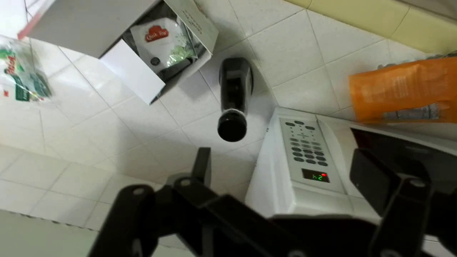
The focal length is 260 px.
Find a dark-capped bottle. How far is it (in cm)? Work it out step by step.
Location: (234, 89)
Edges: (220, 99), (248, 99)
Span in the image = 248 − 220 = 28 px
Physical span ≈ 4.5 cm
Depth = focal length × physical span ÷ span in the image = 260 × 4.5 ÷ 28 = 41.8 cm
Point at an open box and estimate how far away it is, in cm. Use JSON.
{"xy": [190, 23], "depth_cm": 35.2}
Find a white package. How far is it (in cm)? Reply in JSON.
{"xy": [160, 43], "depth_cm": 38.8}
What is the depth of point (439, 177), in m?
0.468
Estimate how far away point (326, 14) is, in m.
0.439
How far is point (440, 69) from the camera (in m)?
0.397
